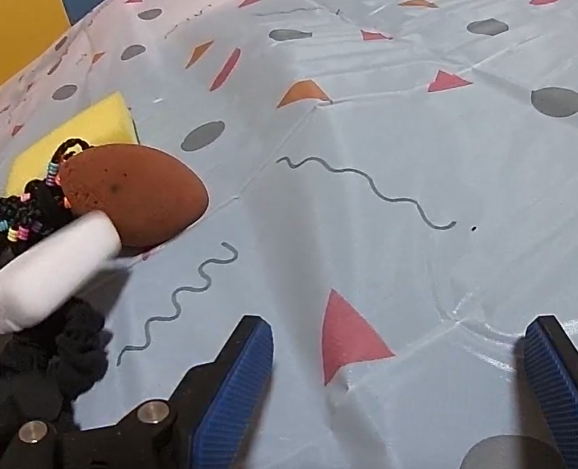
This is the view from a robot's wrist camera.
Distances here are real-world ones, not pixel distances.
The straight-line distance between pixel (99, 36) and pixel (17, 198) is 34.6 cm.
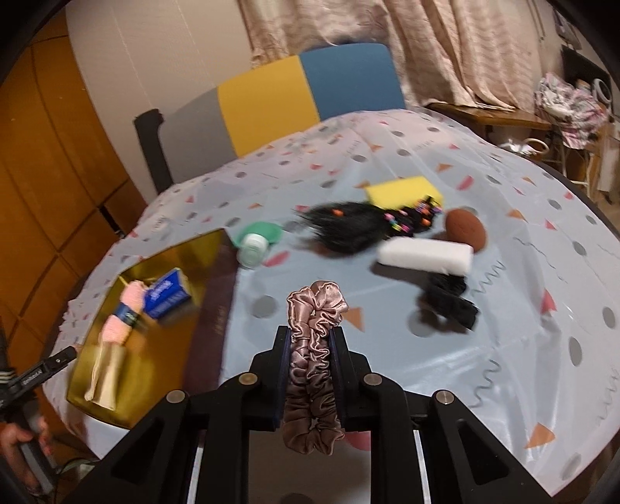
The straight-line distance between pixel (273, 185) and pixel (300, 168) is 8.8 cm.
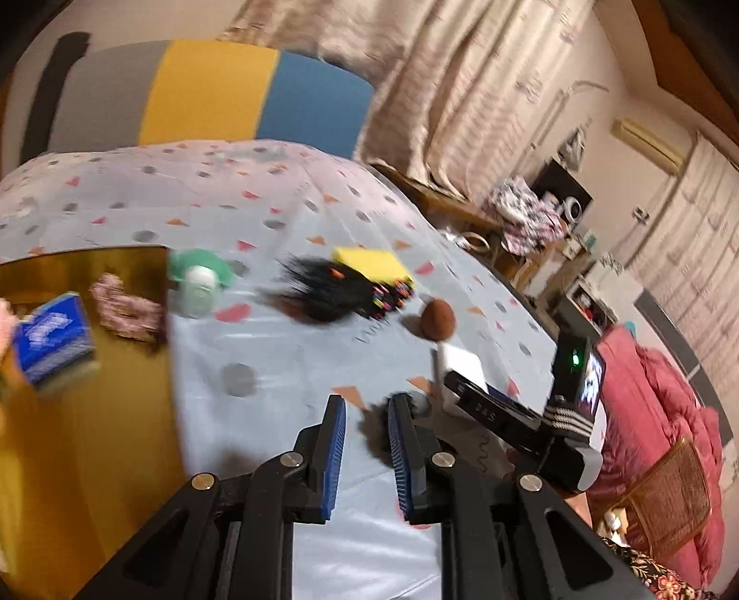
The straight-line distance between pixel (265, 324) and pixel (490, 495) is 24.5 cm.
